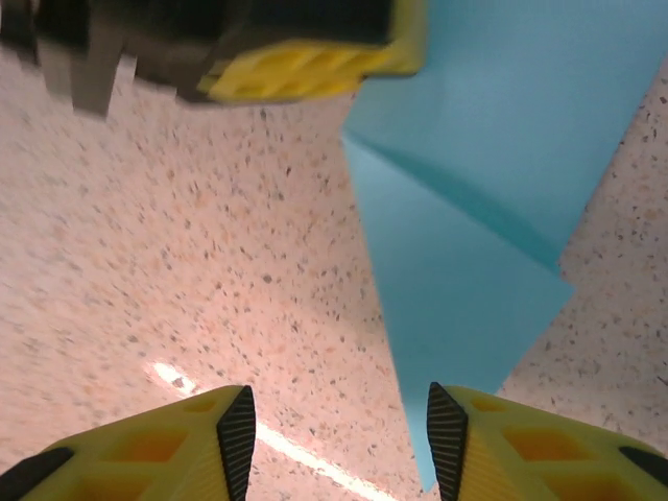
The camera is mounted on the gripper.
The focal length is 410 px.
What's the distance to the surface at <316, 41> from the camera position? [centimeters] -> 7.8 centimeters, roughly.
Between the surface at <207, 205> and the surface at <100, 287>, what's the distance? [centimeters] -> It's about 6.6 centimeters.
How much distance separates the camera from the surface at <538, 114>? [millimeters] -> Close to 143 millimeters.
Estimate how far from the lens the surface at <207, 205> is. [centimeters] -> Its depth is about 18.8 centimeters.
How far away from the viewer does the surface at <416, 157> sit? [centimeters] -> Its depth is about 12.6 centimeters.
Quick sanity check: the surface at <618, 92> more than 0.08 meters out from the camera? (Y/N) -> Y
